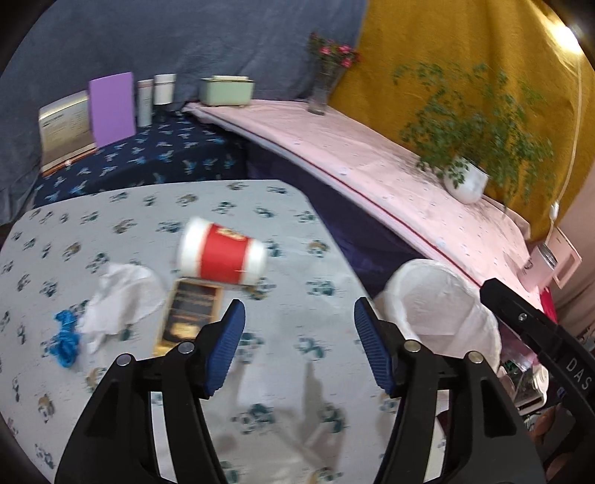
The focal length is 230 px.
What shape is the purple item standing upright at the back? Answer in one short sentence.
It is a flat rectangle.

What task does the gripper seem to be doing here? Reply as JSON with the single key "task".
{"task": "clearing litter off the table into the lined bin"}

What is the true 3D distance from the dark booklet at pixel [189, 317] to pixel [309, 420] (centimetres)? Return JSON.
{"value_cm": 15.4}

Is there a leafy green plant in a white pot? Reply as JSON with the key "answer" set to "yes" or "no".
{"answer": "yes"}

